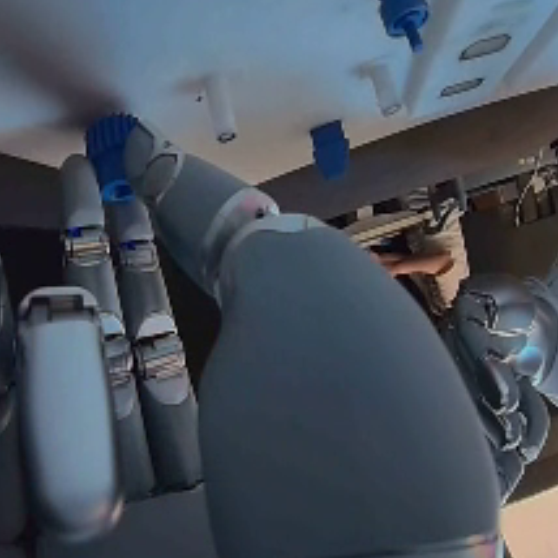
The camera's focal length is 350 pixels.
Tell me how far it is between the point at (322, 199) and the point at (358, 27). [cm] 32.1 centimeters
The point at (207, 14) and the point at (162, 89): how much farther off is the second one (cm)? 2.6 centimeters
The point at (322, 199) — depth (cm)? 43.2 centimeters
Tell me if the point at (358, 27) is nearer to the camera than 6 centimeters. no
Need depth of the point at (56, 155) from the camera. [cm] 11.9 centimeters
